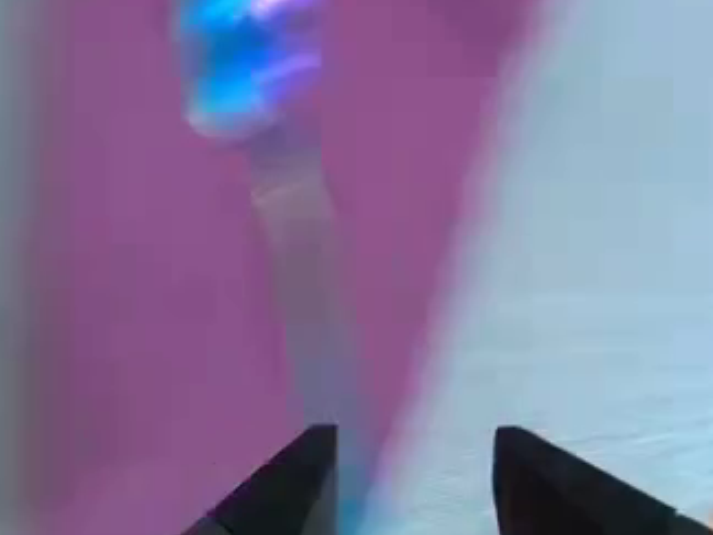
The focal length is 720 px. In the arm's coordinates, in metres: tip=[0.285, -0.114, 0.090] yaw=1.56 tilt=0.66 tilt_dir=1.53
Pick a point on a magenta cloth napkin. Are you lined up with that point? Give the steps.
Magenta cloth napkin: at (159, 399)
Where the gripper would land if lowered straight down: (172, 311)
Error right in the picture ≈ -0.006 m
Error up in the picture ≈ -0.023 m
Picture right, in the arm's axes = (cos(yaw), sin(yaw)) = (cos(1.56), sin(1.56)) = (0.011, 1.000)
Picture up, in the arm's axes = (-sin(yaw), cos(yaw)) = (-1.000, 0.011)
Move = error right * picture right + error up * picture up = -0.006 * (0.011, 1.000) + (-0.023) * (-1.000, 0.011) = (0.023, -0.006) m
New position = tip + move = (0.285, -0.114) + (0.023, -0.006) = (0.308, -0.120) m
Length of the move = sqrt(0.023^2 + (-0.006)^2) = 0.024 m
Lined up (within 0.02 m)? 0.024 >= 0.02, so no
